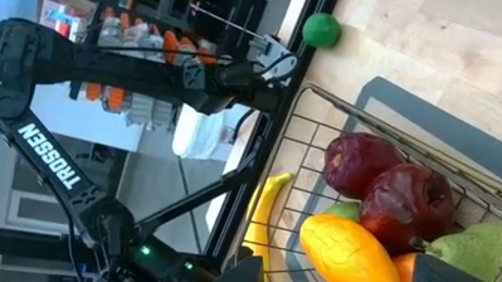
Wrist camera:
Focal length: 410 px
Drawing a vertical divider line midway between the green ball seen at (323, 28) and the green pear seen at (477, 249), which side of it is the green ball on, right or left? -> Left.
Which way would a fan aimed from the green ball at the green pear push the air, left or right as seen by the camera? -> Right.
